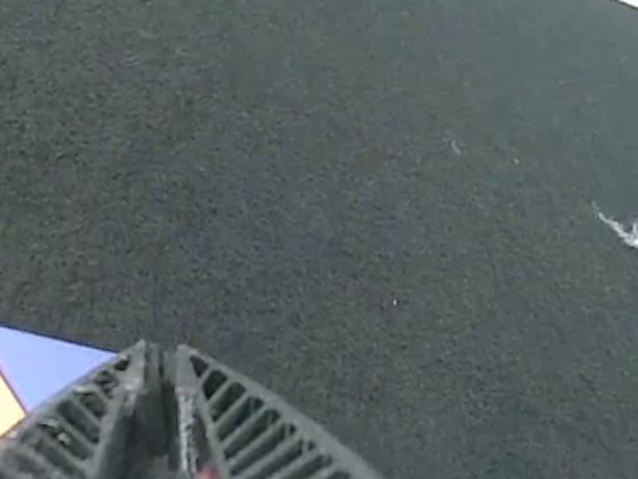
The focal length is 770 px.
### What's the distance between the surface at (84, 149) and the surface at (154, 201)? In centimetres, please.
2.7 cm or so.

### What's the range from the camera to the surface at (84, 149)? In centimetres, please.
It's 23.0 cm away.

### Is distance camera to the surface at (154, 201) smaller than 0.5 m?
Yes

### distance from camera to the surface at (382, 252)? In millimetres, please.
That's 247 mm.

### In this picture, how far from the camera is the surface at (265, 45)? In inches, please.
Somewhere near 11.3 in.

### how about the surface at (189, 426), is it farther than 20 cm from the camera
No

